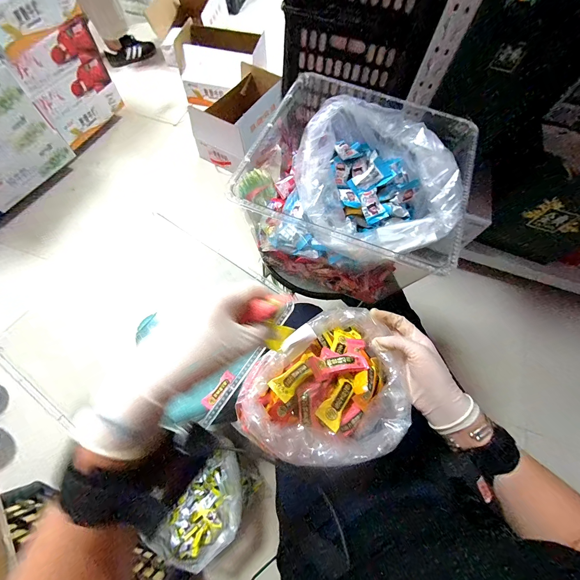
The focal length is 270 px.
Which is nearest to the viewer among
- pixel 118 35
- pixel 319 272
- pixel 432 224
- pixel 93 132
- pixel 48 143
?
pixel 432 224

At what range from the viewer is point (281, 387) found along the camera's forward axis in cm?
35.6

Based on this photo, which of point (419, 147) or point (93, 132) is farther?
point (93, 132)

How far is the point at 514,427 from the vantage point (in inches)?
38.11

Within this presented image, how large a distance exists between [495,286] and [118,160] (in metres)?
1.580

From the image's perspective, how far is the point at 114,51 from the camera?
1.322 m

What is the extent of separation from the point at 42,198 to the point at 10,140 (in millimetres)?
200

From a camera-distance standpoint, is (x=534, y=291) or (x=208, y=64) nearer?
(x=534, y=291)

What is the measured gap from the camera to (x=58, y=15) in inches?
34.23

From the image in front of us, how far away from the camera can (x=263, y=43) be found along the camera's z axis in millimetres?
1178

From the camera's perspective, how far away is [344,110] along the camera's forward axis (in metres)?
0.352

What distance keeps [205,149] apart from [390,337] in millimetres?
1064

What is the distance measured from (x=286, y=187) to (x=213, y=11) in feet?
4.695

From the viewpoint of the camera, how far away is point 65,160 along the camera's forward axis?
1027mm

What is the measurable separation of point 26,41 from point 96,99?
24.1 centimetres

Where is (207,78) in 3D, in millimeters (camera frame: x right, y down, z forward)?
(-359, -918, 1177)

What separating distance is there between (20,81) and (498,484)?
1.482 m

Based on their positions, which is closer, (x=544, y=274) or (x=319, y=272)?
(x=319, y=272)

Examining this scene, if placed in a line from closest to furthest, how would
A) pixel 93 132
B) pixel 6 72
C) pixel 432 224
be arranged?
pixel 432 224 → pixel 6 72 → pixel 93 132

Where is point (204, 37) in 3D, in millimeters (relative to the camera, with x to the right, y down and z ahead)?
(-359, -1064, 1143)

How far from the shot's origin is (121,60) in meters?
1.359

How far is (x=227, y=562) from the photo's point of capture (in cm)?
64.0

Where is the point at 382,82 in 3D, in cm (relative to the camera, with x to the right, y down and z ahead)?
(23.1, -51.7, 67.6)
